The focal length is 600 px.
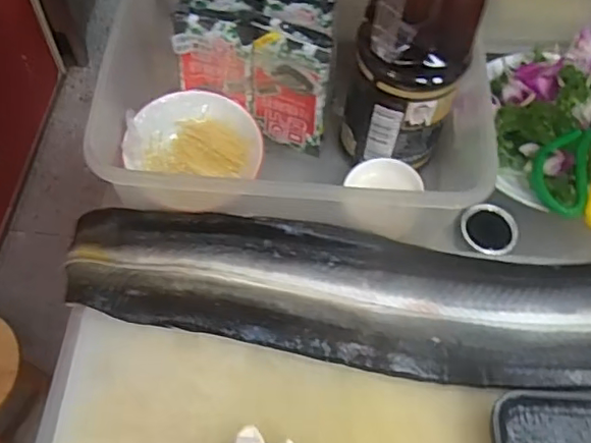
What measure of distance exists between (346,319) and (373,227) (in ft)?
0.328

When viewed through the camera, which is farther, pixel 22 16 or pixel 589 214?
pixel 22 16

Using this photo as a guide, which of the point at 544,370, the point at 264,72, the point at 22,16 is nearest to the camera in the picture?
the point at 544,370

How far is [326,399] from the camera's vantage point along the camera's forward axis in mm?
496

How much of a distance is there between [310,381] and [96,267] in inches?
8.36

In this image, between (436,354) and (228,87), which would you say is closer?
(436,354)

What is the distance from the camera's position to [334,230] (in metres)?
0.558

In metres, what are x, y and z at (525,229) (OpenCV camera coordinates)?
(0.227, 0.009, 0.607)

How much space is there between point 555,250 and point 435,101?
0.192 m

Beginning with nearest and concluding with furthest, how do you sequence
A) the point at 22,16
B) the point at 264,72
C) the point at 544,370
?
the point at 544,370 < the point at 264,72 < the point at 22,16

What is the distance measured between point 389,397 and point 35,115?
1.300 metres

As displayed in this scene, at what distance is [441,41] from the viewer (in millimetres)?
499

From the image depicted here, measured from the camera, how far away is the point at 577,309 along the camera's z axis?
0.544 m

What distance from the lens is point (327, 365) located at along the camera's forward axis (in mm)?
510

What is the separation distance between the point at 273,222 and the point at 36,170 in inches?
45.52

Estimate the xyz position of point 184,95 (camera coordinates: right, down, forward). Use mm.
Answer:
(-110, -124, 602)

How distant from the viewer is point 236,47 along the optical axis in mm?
551

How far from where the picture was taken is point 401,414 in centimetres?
49.0

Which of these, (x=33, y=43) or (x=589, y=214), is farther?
(x=33, y=43)

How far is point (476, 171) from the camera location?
1.792 ft

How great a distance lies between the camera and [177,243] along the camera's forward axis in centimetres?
55.1

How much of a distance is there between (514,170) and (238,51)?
0.287 meters

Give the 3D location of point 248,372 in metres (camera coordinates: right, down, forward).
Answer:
(-0.041, 0.129, 0.505)
